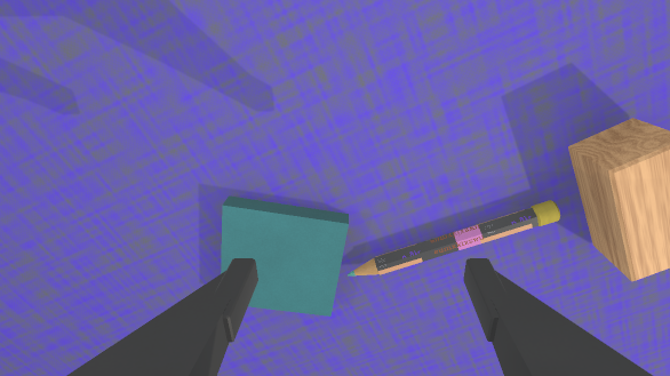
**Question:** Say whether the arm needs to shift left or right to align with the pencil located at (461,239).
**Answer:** right

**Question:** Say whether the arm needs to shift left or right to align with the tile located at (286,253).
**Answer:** left

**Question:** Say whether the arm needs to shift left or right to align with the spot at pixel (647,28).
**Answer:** right

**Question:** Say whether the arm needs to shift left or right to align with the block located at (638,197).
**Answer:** right

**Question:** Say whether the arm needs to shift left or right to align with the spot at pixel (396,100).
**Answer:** right

